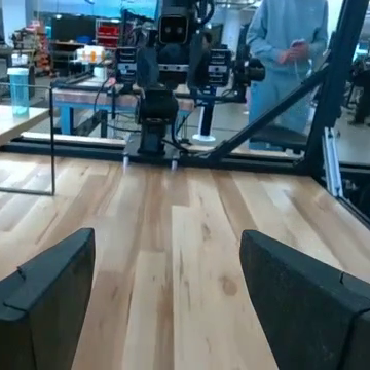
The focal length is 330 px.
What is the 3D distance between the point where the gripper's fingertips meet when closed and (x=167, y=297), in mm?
271

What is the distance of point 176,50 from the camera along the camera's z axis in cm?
53.6

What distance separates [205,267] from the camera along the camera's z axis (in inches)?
16.46

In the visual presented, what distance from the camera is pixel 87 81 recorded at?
6.472 ft

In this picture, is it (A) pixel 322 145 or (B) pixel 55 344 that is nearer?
(B) pixel 55 344

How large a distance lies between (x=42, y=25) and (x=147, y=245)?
16.218 feet

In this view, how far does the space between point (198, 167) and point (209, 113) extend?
0.12 m

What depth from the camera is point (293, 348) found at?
0.08 m

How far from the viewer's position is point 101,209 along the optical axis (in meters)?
0.52

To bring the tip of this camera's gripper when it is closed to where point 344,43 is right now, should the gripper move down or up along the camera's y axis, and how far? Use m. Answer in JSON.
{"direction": "up", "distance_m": 0.290}

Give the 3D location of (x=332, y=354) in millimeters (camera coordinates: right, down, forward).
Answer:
(29, 33, 69)

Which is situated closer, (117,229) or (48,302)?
(48,302)

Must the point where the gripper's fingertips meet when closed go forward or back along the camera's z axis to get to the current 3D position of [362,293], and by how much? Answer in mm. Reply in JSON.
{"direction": "back", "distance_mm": 40}

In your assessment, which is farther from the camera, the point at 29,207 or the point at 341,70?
the point at 341,70

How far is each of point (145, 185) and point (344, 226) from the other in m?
0.34

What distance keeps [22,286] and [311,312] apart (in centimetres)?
6.1

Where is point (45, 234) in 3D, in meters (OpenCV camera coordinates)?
(-0.192, 0.069, 0.437)

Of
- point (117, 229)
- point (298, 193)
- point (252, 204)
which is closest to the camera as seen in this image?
point (117, 229)

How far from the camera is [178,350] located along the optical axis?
299mm

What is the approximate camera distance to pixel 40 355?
5.8 centimetres

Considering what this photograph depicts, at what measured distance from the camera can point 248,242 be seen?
104mm

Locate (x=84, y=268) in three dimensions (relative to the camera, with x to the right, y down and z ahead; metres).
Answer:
(-0.027, 0.023, 0.087)

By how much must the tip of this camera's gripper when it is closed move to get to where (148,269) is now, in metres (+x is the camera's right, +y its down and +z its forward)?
(-0.041, 0.082, 0.289)

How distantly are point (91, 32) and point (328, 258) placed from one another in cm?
463.8

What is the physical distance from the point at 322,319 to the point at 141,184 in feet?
1.89

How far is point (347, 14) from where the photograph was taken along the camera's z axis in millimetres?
657

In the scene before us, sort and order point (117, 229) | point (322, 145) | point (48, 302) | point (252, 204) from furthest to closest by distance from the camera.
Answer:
point (322, 145) → point (252, 204) → point (117, 229) → point (48, 302)
